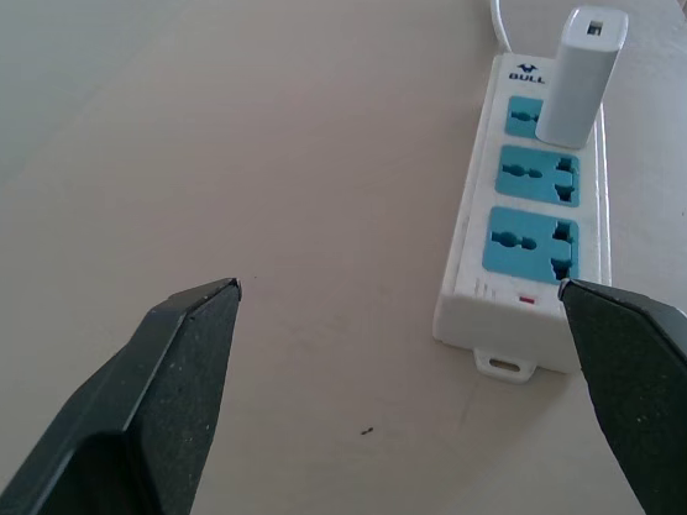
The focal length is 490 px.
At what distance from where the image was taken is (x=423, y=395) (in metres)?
0.179

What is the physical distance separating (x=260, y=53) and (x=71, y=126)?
129mm

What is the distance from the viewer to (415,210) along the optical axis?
0.238 meters

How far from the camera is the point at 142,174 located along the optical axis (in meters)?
0.259

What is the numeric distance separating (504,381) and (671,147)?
0.594 feet

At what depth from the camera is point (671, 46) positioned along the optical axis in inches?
13.10

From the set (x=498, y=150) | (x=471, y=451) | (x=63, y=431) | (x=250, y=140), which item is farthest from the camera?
(x=250, y=140)

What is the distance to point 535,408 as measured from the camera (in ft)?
0.571

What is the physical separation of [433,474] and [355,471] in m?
0.026

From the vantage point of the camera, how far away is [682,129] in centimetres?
27.3

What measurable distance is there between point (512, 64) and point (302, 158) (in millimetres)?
118

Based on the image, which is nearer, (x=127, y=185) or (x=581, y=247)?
(x=581, y=247)

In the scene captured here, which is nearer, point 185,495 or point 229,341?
point 185,495

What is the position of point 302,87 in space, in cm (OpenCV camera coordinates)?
(-2.6, -10.7, 30.7)

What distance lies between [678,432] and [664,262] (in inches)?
6.99

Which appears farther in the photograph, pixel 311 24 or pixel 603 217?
pixel 311 24

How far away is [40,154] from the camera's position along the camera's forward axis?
27.2cm

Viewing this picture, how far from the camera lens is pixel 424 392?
18.0 centimetres

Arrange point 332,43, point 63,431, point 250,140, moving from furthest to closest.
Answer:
point 332,43 > point 250,140 > point 63,431

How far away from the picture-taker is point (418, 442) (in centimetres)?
16.9

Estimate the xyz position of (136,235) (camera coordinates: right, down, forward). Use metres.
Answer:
(-0.099, -0.011, 0.233)

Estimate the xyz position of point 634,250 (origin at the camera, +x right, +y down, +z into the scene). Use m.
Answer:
(0.133, -0.003, 0.218)

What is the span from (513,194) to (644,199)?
95 millimetres
